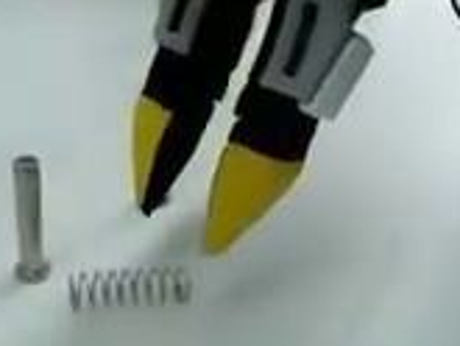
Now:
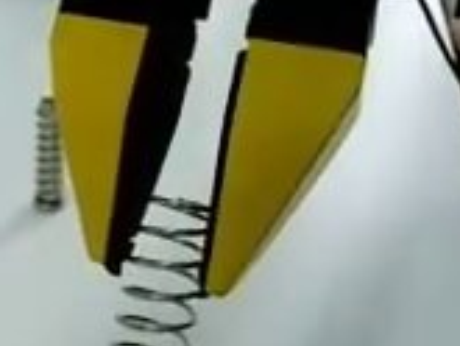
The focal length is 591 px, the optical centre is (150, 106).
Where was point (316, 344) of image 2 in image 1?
[398, 327]
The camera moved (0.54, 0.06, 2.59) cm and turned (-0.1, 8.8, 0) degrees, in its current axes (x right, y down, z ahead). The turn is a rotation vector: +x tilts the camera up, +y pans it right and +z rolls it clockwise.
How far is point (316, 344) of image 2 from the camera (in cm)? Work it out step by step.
Match in image 1: (398, 327)
Lens distortion: too large to triangulate
Depth by eye ~ 21.7 cm
